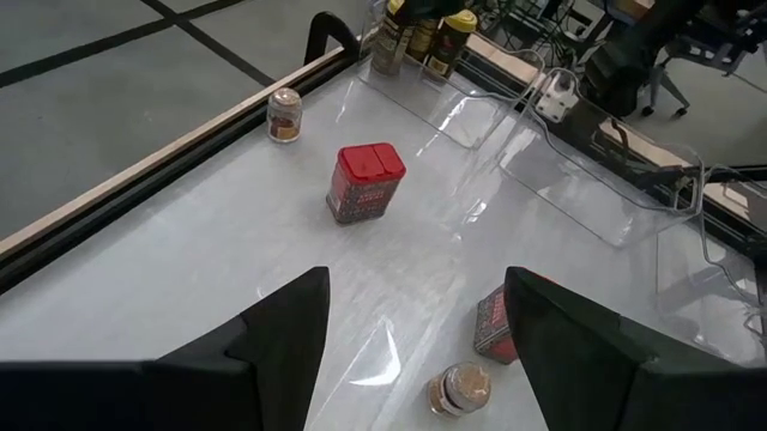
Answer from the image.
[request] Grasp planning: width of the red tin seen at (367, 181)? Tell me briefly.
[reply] Best guess: 7.0 centimeters.
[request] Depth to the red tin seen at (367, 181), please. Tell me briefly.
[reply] The camera is 39.2 centimeters from the red tin seen at (367, 181).
